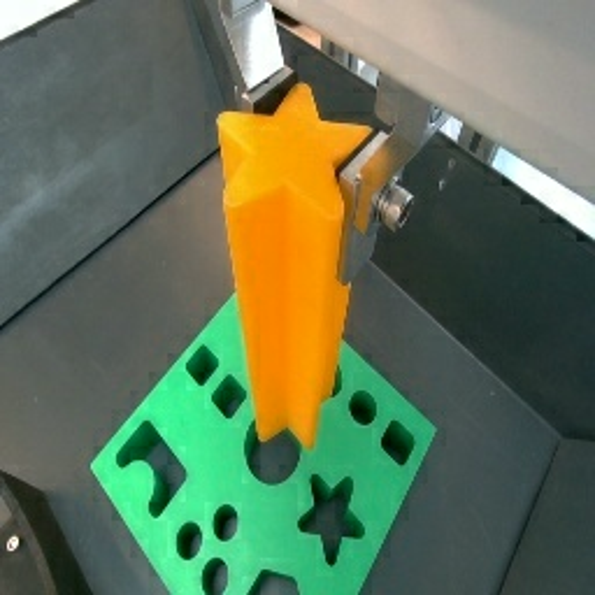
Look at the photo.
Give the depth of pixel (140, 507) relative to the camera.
About 31.1 cm.
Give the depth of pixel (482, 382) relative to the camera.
About 41.9 cm.
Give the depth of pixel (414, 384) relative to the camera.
About 41.6 cm.
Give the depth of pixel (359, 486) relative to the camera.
About 32.2 cm.
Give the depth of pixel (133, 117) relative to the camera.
About 49.7 cm.
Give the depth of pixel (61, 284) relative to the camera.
About 46.7 cm.
